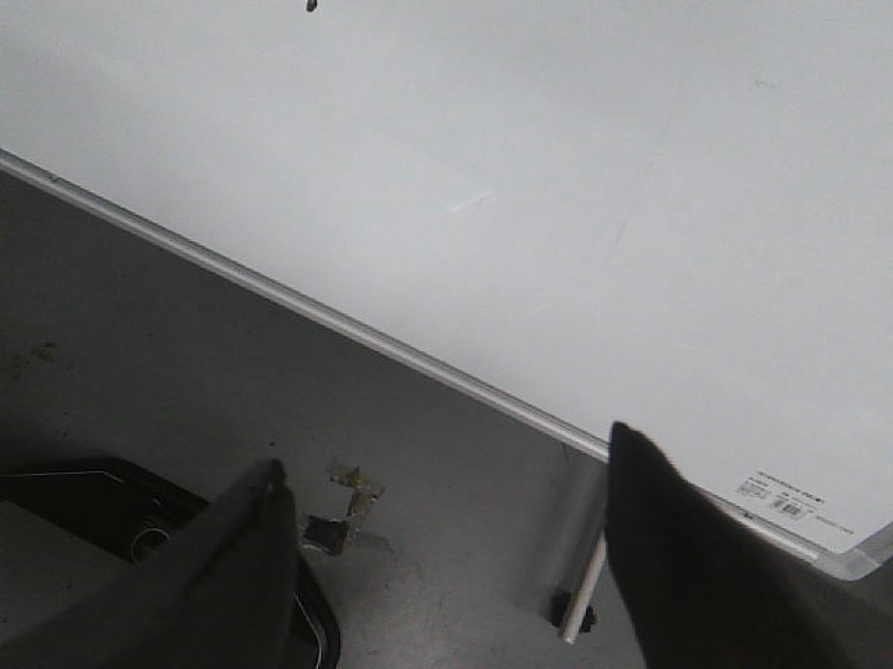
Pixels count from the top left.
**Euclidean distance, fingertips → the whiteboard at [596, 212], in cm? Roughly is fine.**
Measured from the fingertips, the whiteboard at [596, 212] is 28 cm away.

